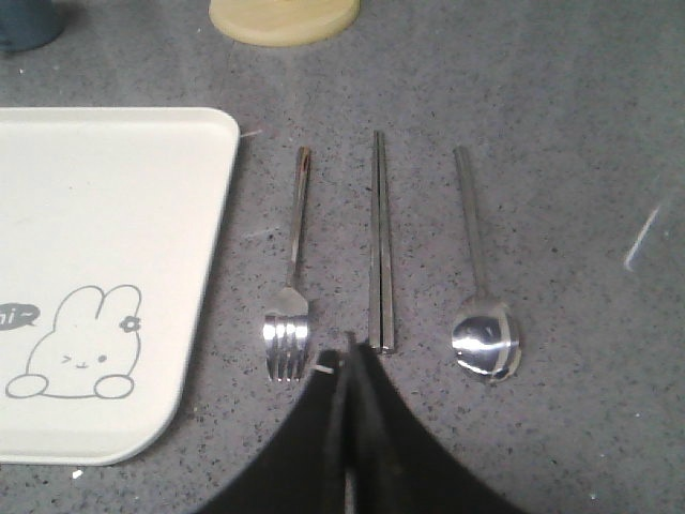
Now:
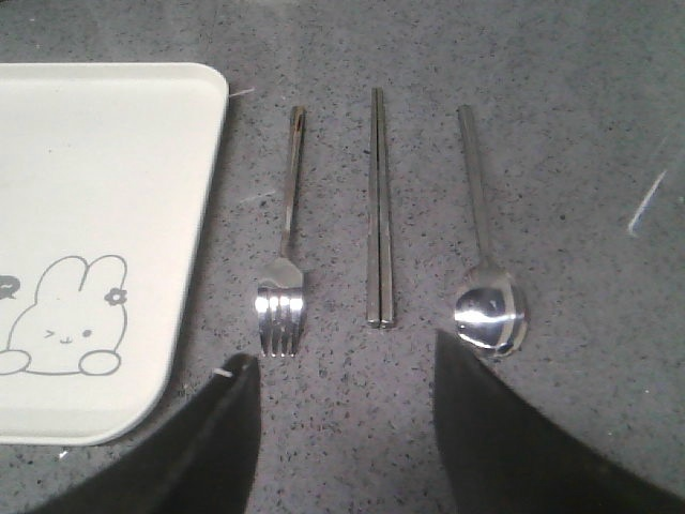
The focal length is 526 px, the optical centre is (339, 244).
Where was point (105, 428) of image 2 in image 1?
[118, 449]
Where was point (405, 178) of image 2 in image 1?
[404, 213]
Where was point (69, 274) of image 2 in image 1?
[86, 303]
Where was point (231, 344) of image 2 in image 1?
[239, 369]
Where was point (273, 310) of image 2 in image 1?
[279, 336]
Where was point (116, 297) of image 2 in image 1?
[130, 324]
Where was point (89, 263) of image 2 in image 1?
[105, 293]
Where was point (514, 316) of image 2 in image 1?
[509, 343]
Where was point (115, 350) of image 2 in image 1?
[128, 375]
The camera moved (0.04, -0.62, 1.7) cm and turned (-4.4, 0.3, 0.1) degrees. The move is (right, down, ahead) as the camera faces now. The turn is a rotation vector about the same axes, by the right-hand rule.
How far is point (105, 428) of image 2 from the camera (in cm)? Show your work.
Same point in image 1: (118, 449)
Lens distortion: small
Corrected for the turn = (118, 449) rotated by (4.4, -0.3, -0.1) degrees = (121, 404)
Disparity in y = 404 - 428 = -24 px
Pixels from centre = 404 - 244 = 160 px
Depth = (focal length · move down - pixels from centre · move ahead) / disparity = (526 · (-0.62) - 160 · 1.7) / (-24) = (-326.12 - 272) / (-24) = -598.12 / (-24) = 24.9 cm
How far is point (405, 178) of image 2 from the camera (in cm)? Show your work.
Same point in image 1: (404, 213)
Lens distortion: small
Corrected for the turn = (404, 213) rotated by (4.4, -0.3, -0.1) degrees = (402, 172)
Disparity in y = 172 - 178 = -6 px, too small to triangulate
Depth by eye ≈ 33.2 cm
